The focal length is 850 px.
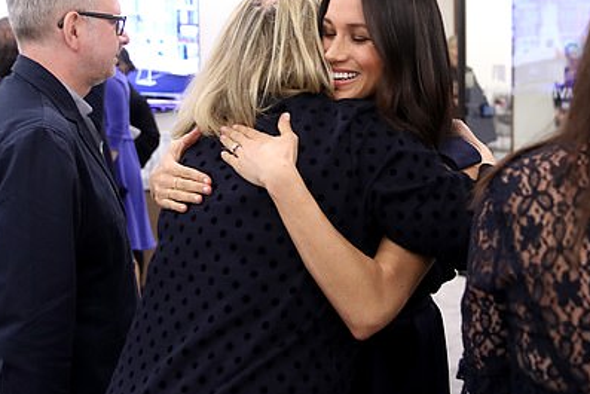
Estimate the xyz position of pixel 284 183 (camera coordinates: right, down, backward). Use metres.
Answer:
(-0.02, -0.02, -1.26)

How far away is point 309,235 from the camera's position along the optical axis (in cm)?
124

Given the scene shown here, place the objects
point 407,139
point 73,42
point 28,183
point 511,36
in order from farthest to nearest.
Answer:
1. point 511,36
2. point 73,42
3. point 28,183
4. point 407,139

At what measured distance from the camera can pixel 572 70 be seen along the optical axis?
1.08m

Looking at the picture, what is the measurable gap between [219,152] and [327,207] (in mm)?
219

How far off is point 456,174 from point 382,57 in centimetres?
28

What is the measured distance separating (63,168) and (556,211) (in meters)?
0.98

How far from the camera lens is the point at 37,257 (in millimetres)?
1576

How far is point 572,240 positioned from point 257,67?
0.64 m

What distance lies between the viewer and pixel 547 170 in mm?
1006

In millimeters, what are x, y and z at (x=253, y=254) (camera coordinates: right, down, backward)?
(-62, 87, -1278)

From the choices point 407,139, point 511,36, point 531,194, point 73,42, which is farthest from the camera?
point 511,36

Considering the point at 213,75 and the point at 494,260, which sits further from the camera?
the point at 213,75

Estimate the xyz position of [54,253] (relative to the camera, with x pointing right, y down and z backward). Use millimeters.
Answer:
(-444, 104, -1587)

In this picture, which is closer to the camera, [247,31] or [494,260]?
[494,260]

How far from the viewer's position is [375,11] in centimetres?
148

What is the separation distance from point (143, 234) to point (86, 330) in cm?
257

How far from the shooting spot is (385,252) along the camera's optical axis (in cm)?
133

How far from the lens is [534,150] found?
1055mm

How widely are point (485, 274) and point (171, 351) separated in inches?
19.8

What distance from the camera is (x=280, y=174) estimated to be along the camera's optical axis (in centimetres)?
127

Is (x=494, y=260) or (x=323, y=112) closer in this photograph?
(x=494, y=260)

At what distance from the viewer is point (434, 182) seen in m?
1.30
